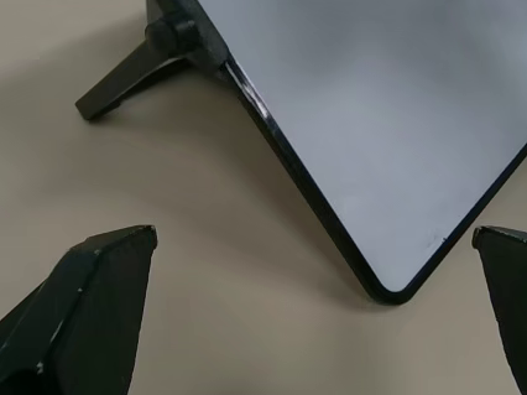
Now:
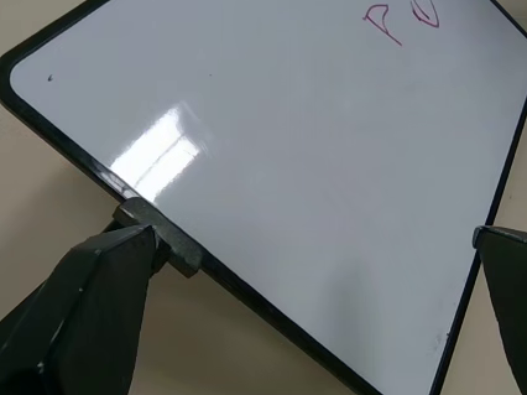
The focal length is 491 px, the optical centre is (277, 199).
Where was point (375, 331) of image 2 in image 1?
[375, 203]
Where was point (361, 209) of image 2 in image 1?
[392, 95]
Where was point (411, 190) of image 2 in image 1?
[445, 100]
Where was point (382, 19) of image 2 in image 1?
out of view
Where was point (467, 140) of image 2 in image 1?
[512, 82]
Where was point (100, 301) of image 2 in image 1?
on the gripper
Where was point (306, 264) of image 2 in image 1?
[325, 116]
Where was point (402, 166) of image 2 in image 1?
[443, 76]
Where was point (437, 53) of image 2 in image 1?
out of view
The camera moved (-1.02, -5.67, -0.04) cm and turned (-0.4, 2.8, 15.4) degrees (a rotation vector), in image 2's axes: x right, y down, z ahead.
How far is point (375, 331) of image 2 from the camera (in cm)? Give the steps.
Same point in image 1: (375, 203)
Lens distortion: small
Corrected for the turn = (375, 203) rotated by (0.4, -2.8, -15.4) degrees = (348, 177)
Disparity in y = 177 - 331 = -154 px
Pixels from centre = 177 - 199 = -22 px
Depth = (focal length × move down - pixels from centre × move ahead) / disparity = (491 × (-5.67) - (-22) × (-0.04)) / (-154) = (-2783.97 - 0.88) / (-154) = -2784.85 / (-154) = 18.1 cm
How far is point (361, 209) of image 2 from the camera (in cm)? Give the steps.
Same point in image 1: (392, 95)
Lens distortion: small
Corrected for the turn = (392, 95) rotated by (0.4, -2.8, -15.4) degrees = (336, 69)
Disparity in y = 69 - 209 = -140 px
Pixels from centre = 69 - 199 = -130 px
Depth = (focal length × move down - pixels from centre × move ahead) / disparity = (491 × (-5.67) - (-130) × (-0.04)) / (-140) = (-2783.97 - 5.2) / (-140) = -2789.17 / (-140) = 19.9 cm
